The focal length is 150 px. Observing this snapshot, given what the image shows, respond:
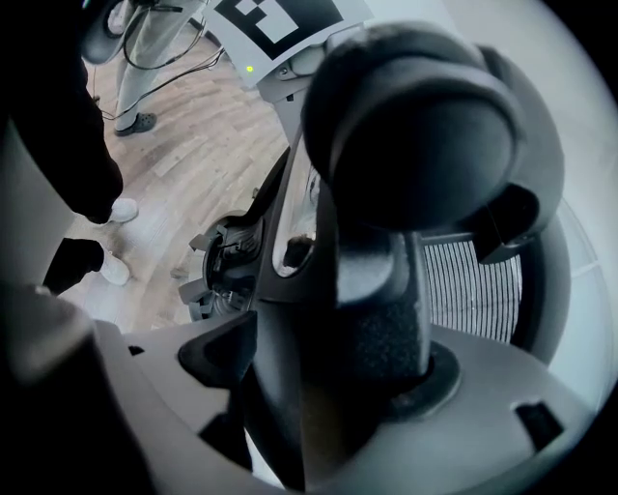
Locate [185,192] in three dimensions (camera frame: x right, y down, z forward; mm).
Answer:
(-756, -322, 694)

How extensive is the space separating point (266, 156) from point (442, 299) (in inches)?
65.31

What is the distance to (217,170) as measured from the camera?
2.814 ft

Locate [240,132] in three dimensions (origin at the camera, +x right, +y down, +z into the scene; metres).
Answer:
(-0.607, -0.984, 1.009)

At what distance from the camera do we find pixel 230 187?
92.2 cm

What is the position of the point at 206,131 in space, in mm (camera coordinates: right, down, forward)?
(-780, -851, 780)

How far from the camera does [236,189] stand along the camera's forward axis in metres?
0.955

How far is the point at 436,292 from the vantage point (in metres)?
0.578

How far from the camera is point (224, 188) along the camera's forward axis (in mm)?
890

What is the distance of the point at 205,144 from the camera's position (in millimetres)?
781

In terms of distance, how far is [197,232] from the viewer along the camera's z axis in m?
0.734

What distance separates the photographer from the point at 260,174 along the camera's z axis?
1.124 metres

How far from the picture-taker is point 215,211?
0.831 meters

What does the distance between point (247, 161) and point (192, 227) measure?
2.275 ft
